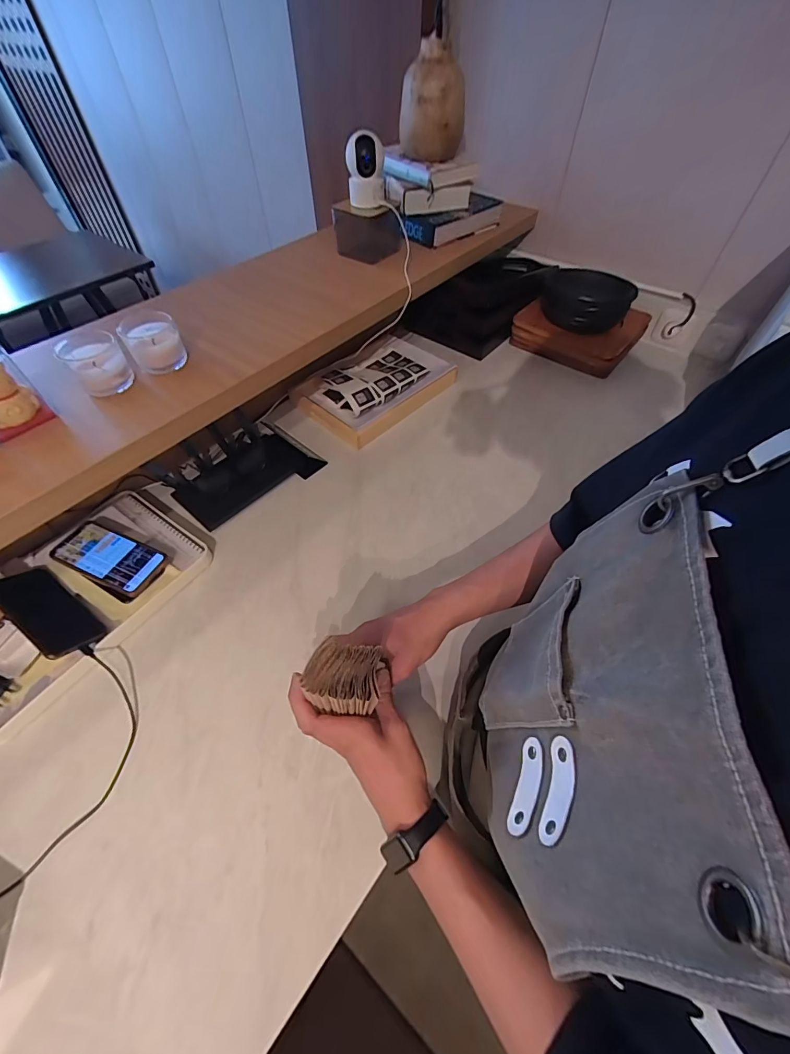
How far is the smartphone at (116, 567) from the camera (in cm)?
61.5
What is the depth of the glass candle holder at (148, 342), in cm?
62.0
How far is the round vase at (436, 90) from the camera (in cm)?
80.4
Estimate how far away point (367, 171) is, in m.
0.749
